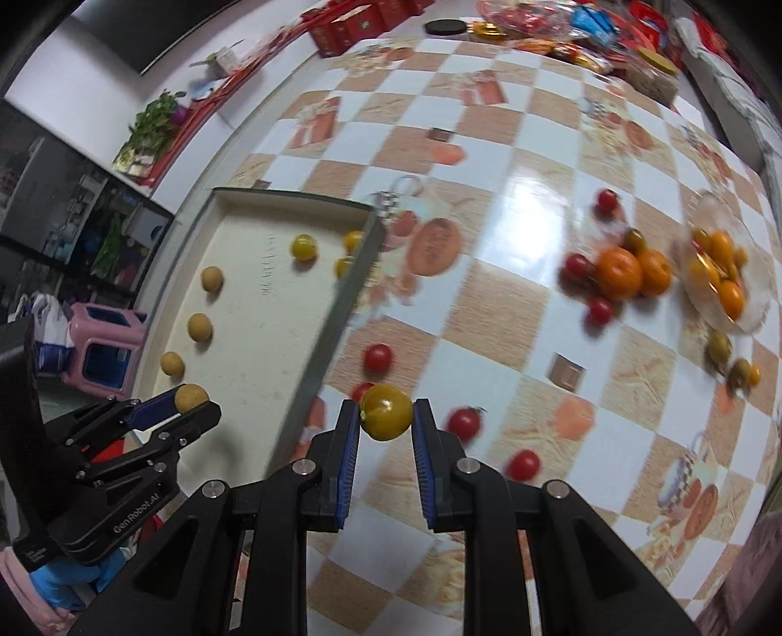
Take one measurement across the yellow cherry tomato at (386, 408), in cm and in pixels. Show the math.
True size ≈ 2.2 cm
Opposite edges: (386, 384), (386, 440)
Apparent size = 440 - 384 = 56 px
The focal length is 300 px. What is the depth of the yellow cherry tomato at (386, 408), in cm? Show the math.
Distance = focal length * true size / apparent size = 300 * 2.2 / 56 = 11.8 cm
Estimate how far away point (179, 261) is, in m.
0.262
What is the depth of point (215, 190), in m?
0.263
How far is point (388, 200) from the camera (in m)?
0.244
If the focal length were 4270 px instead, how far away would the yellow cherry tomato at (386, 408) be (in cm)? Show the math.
Distance = focal length * true size / apparent size = 4270 * 2.2 / 56 = 167.8 cm
